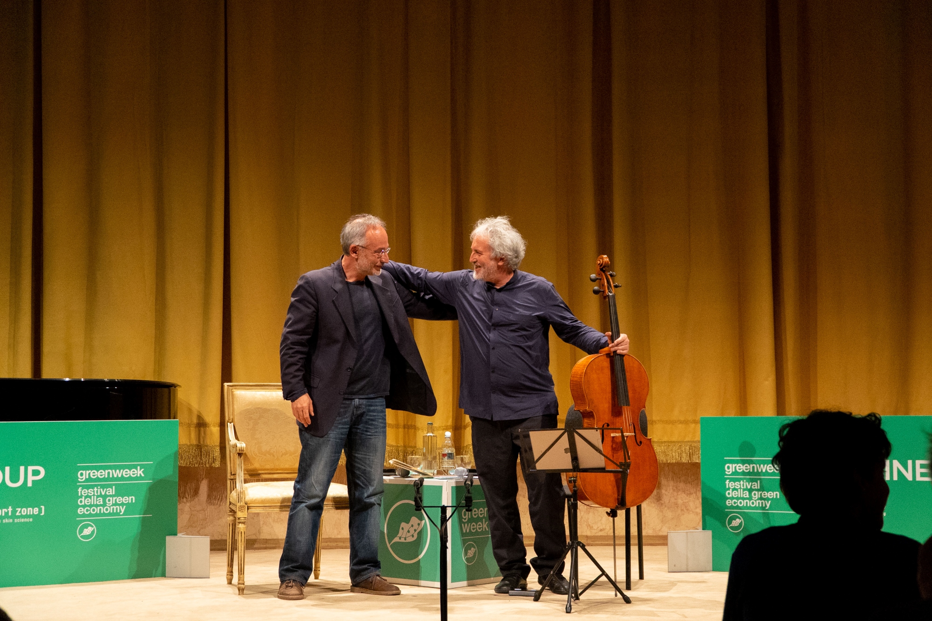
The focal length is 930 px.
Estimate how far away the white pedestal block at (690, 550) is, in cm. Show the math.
Edge pixels: (667, 550), (712, 550)
Actual span: about 22.2 cm
Span in pixels = 712 - 667 = 45 px
Distance = focal length * actual span / span in pixels = 930 * 22.2 / 45 = 458.8 cm
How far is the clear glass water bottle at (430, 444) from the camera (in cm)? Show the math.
Edge pixels: (431, 421), (429, 471)
Actual span: about 26.1 cm
Span in pixels = sqrt((431 - 429)^2 + (471 - 421)^2) = 50 px
Distance = focal length * actual span / span in pixels = 930 * 26.1 / 50 = 485.5 cm
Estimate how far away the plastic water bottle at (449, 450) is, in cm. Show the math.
Edge pixels: (445, 431), (448, 473)
Actual span: about 20.6 cm
Span in pixels = sqrt((448 - 445)^2 + (473 - 431)^2) = 42 px
Distance = focal length * actual span / span in pixels = 930 * 20.6 / 42 = 456.1 cm
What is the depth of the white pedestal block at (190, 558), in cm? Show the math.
Edge pixels: (165, 556), (209, 556)
Actual span: about 21.3 cm
Span in pixels = 209 - 165 = 44 px
Distance = focal length * actual span / span in pixels = 930 * 21.3 / 44 = 450.2 cm
